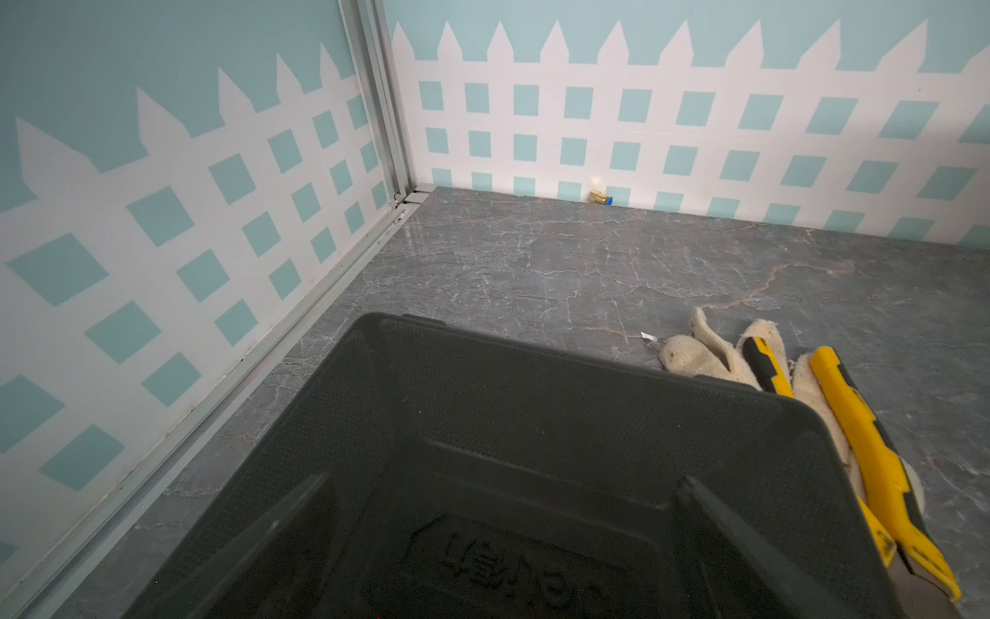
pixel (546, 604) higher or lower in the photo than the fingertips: lower
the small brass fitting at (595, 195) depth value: 0.430 m
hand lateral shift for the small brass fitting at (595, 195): right 0.119 m
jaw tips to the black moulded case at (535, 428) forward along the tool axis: 0.042 m
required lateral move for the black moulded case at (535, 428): right
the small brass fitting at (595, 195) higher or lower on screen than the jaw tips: higher
